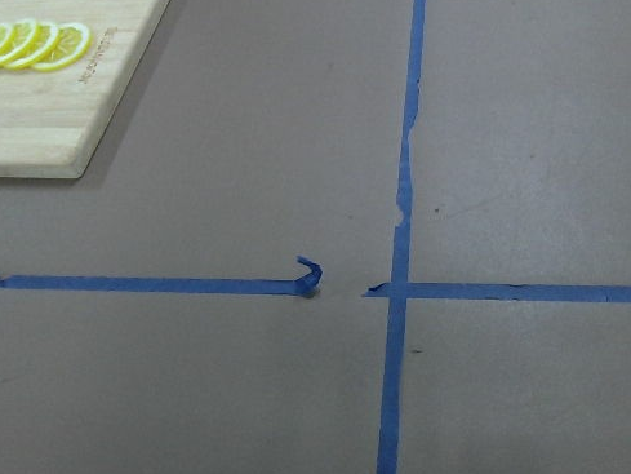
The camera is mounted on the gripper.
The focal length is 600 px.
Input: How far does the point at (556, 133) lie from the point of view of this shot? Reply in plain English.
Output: The distance between the lens and the point at (556, 133) is 389 millimeters.
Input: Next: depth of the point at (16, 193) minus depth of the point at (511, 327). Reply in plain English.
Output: The depth of the point at (16, 193) minus the depth of the point at (511, 327) comes out to 130 millimeters.
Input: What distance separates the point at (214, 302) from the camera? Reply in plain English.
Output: The point at (214, 302) appears at a camera distance of 364 millimeters.
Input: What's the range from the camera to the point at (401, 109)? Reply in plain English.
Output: The point at (401, 109) sits 428 millimeters from the camera.
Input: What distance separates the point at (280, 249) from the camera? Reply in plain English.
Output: In this image, the depth of the point at (280, 249) is roughly 378 millimeters.
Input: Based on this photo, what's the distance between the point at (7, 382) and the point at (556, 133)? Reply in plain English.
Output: The estimated distance from the point at (556, 133) to the point at (7, 382) is 376 millimeters.
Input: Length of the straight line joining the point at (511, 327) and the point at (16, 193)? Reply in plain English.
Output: Between the point at (511, 327) and the point at (16, 193), the distance is 361 millimeters.
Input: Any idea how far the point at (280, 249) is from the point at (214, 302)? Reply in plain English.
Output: The direct distance between the point at (280, 249) and the point at (214, 302) works out to 52 millimeters.
